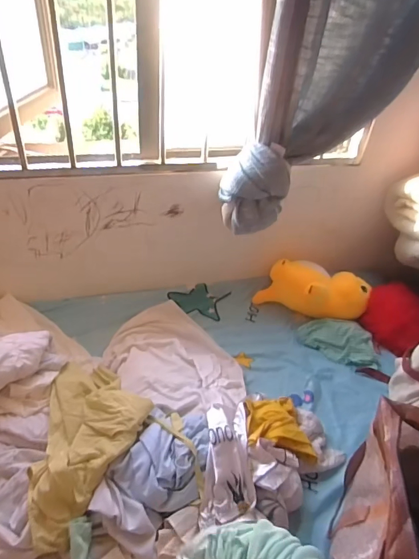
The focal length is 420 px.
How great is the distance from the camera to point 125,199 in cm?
124.2

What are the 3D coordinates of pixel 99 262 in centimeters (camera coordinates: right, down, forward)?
(-35.2, -5.1, 133.9)

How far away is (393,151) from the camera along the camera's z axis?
4.438ft

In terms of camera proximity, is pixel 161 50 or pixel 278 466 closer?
pixel 278 466

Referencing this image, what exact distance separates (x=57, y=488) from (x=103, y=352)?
1.578 ft

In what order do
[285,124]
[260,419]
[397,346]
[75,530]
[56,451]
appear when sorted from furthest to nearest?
[397,346], [285,124], [260,419], [56,451], [75,530]

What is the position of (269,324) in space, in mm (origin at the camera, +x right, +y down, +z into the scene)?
(199, 151, 1394)

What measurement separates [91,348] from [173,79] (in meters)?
0.78

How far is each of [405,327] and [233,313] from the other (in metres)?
0.53

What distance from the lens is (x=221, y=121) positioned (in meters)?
1.20

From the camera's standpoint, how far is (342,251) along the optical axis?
5.209 feet

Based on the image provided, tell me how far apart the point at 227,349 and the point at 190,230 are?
0.40 metres

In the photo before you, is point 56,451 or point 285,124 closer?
point 56,451

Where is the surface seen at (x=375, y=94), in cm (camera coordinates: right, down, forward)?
(40.0, -44.3, 106.8)

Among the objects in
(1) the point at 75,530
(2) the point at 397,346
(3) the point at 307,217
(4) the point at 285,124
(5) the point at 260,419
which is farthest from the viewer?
(3) the point at 307,217

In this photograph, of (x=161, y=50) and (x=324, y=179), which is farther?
(x=324, y=179)

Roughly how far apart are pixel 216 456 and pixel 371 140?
103.7 cm

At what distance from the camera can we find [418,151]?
134.8 centimetres

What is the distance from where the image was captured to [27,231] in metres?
1.23

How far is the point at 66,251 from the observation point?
50.67 inches

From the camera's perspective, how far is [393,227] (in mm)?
1492

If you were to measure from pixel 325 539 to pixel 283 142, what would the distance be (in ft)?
3.04

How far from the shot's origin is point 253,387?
1188 millimetres
